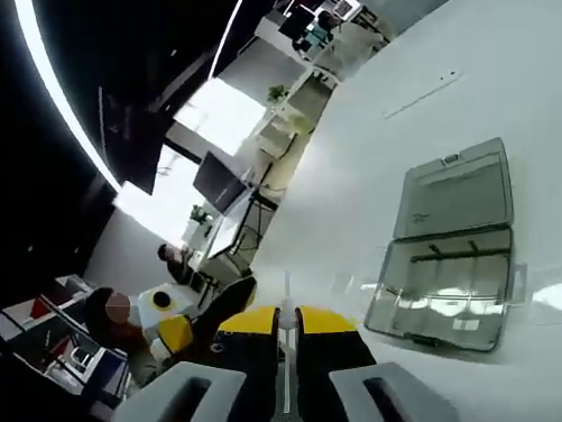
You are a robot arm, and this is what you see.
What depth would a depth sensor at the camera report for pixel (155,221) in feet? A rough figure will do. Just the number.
13
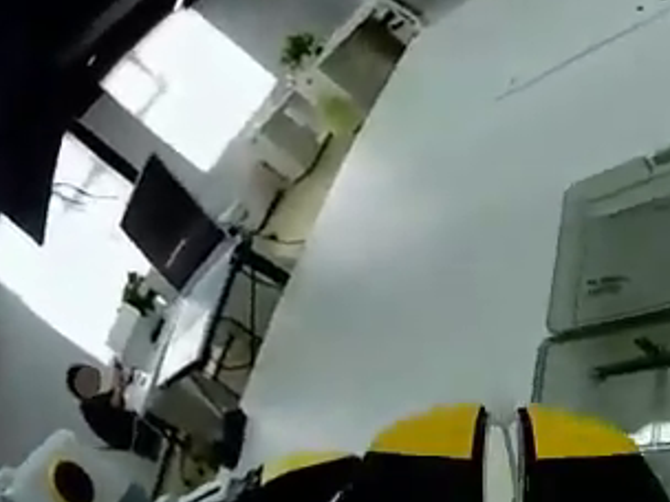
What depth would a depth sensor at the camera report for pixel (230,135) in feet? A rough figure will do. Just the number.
17
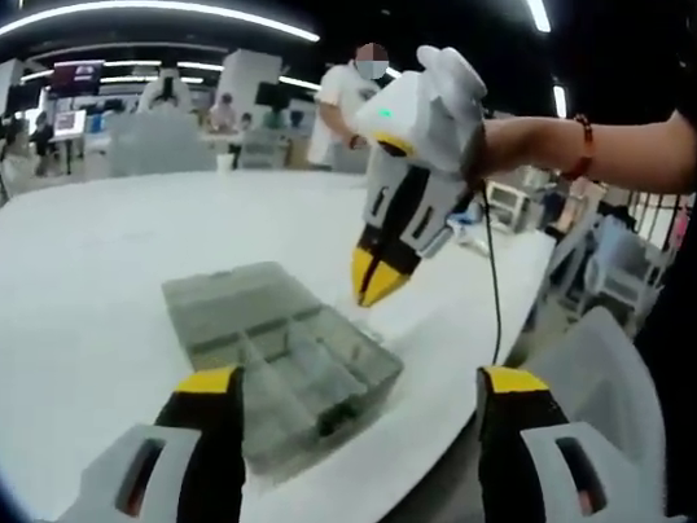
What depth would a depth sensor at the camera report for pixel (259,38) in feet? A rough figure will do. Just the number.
12
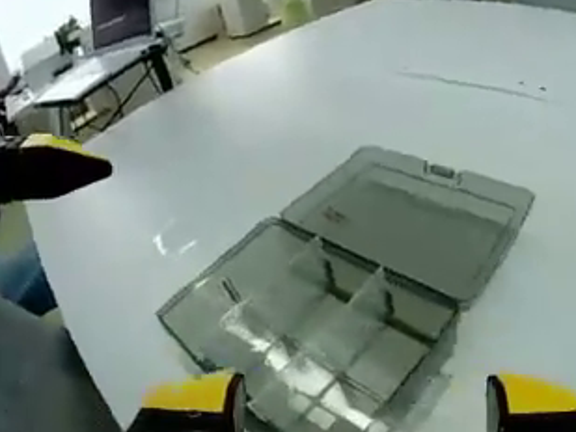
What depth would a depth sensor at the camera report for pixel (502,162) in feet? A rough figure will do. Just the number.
1
